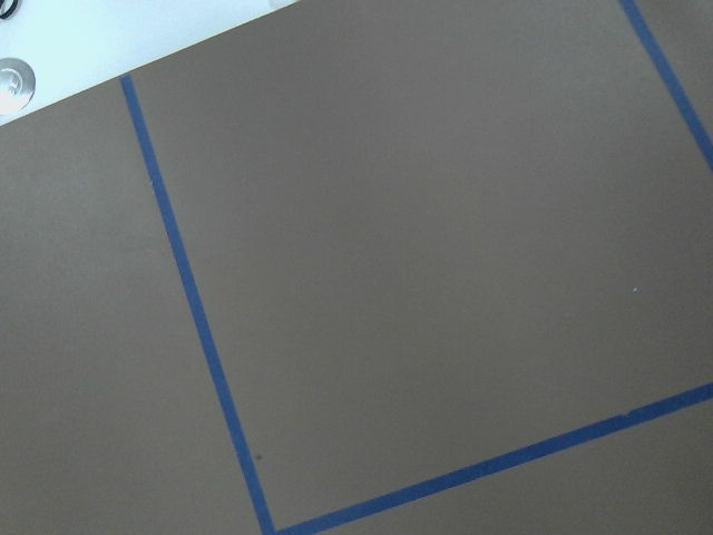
So how far away from us is pixel (x=642, y=196) in this picture? -> 381 mm
What's the camera's distance to pixel (x=491, y=465)? -> 369 mm
What's the camera depth reading for pixel (x=110, y=478)? -> 400 mm
camera to pixel (x=271, y=472) distance pls -> 386 mm
What's the depth to pixel (x=422, y=289)? -> 391 mm
Estimate how far from the lens pixel (x=286, y=126) is. -> 422 mm
